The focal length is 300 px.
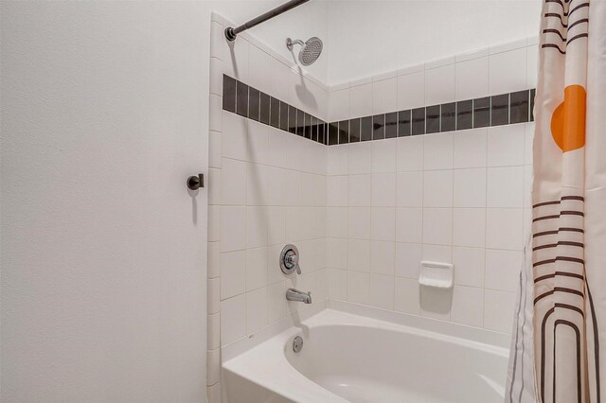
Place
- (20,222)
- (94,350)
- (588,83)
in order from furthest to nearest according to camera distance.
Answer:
(94,350) → (20,222) → (588,83)

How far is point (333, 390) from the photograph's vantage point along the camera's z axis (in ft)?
5.04

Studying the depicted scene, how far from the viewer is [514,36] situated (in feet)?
4.44

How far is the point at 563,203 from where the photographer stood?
1.72 feet

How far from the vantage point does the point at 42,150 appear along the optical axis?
0.71 metres

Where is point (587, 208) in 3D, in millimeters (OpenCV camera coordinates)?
(484, 12, 504)

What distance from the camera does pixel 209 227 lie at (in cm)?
112

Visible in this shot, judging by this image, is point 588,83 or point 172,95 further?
point 172,95

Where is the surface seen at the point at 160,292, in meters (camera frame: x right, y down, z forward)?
(-0.47, 0.30, 0.98)

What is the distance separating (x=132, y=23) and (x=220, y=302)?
3.25 feet

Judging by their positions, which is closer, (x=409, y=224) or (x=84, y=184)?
(x=84, y=184)

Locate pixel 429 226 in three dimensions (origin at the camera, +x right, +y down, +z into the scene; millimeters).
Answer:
(651, 129, 1523)

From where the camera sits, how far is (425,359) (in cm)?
147

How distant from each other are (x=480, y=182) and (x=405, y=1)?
108 centimetres

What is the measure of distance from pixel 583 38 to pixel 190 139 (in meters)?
1.05

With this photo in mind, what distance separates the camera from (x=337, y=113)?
184 cm

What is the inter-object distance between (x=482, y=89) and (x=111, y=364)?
5.96 feet

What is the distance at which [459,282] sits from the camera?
1454 millimetres

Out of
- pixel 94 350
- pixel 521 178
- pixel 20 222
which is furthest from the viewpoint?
pixel 521 178

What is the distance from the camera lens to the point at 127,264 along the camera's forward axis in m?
0.88

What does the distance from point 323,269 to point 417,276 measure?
545 mm

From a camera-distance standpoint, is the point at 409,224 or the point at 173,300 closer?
the point at 173,300

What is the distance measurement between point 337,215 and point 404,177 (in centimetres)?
46
